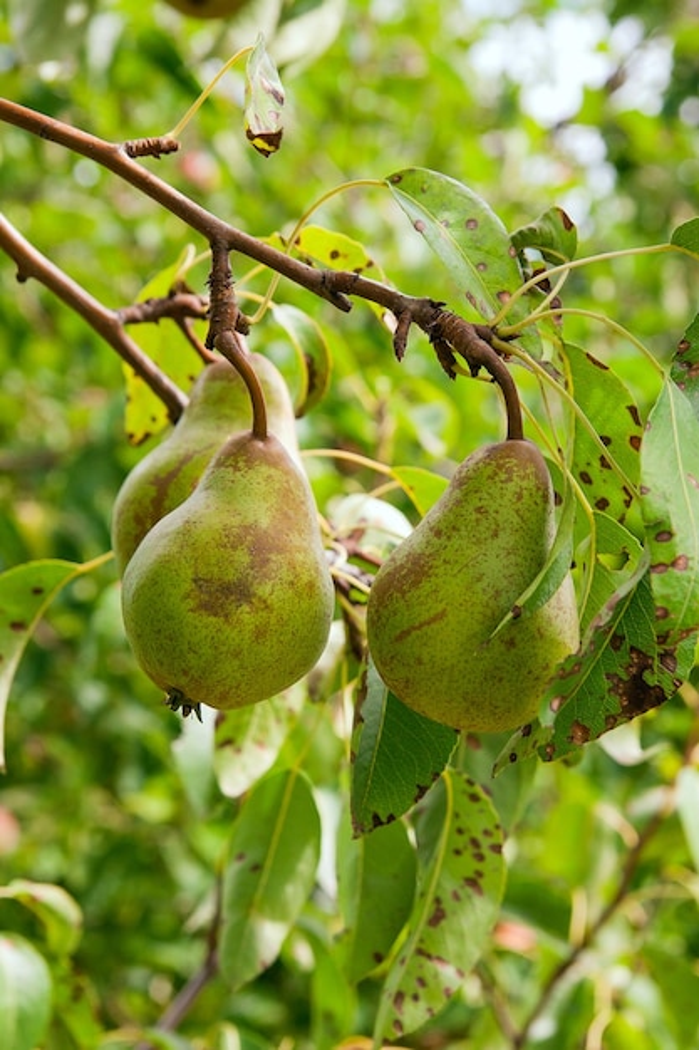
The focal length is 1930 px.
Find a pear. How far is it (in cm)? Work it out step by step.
Position in the image: (475, 597)
Opposite edges: (448, 725), (508, 440)
Size in pixels = sqrt((508 - 448)^2 + (725 - 440)^2) = 291 px
True size ≈ 8.6 cm
Distance = focal length * true size / size in pixels = 1930 * 8.6 / 291 = 57.0 cm
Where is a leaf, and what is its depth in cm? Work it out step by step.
Position in the image: (445, 904)
Opposite edges: (411, 1029), (475, 784)
Size in pixels = sqrt((475 - 411)^2 + (1029 - 784)^2) = 253 px
True size ≈ 9.0 cm
Distance = focal length * true size / size in pixels = 1930 * 9.0 / 253 = 68.7 cm
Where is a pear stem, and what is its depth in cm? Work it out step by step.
Position in the image: (247, 376)
Opposite edges: (227, 329), (265, 440)
Size in pixels = sqrt((265 - 227)^2 + (440 - 329)^2) = 117 px
True size ≈ 3.5 cm
Distance = focal length * true size / size in pixels = 1930 * 3.5 / 117 = 57.7 cm
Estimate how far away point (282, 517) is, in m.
0.585
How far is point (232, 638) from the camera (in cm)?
55.8
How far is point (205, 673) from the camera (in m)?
0.559
